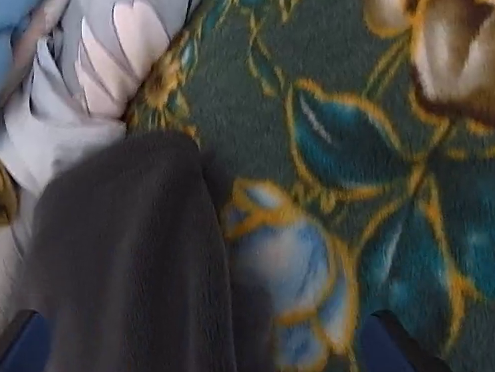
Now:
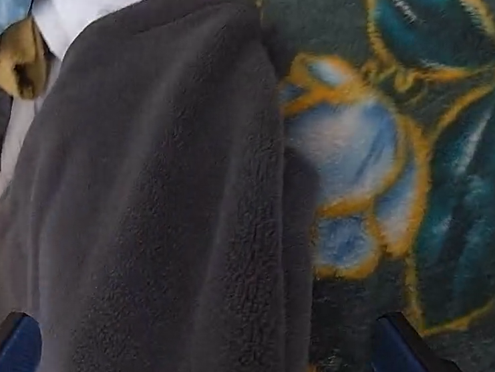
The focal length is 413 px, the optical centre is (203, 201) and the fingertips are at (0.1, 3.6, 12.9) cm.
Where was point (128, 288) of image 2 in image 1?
out of view
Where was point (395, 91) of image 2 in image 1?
[321, 212]
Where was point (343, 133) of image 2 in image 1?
[284, 252]
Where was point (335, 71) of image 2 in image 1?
[269, 195]
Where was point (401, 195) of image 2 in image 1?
[336, 304]
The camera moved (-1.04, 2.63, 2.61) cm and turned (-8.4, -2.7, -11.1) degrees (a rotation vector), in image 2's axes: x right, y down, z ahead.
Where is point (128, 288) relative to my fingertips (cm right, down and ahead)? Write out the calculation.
Same point in image 1: out of view, so can't triangulate
Depth ~ 12.4 cm
Right of the camera = (x - centre x) * depth / focal length = (128 - 203) * 12.4 / 413 = -2.3 cm
Down from the camera = (y - centre y) * depth / focal length = (288 - 201) * 12.4 / 413 = 2.6 cm
From the fingertips = (right, down, depth) - fingertips = (-2.3, 2.6, 12.4) - (0.1, 3.6, 12.9) = (-2.4, -1.0, -0.5) cm
Between the fingers? maybe
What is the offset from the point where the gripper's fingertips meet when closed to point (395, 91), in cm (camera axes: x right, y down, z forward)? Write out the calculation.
Same point in image 1: (321, 212)
Lens distortion: too large to triangulate
Depth ~ 11.6 cm
Right of the camera ~ 6.0 cm
Down from the camera ~ -3.4 cm
From the fingertips = (right, down, depth) - fingertips = (6.0, -3.4, 11.6) - (0.1, 3.6, 12.9) = (5.9, -7.0, -1.3) cm
Between the fingers? no
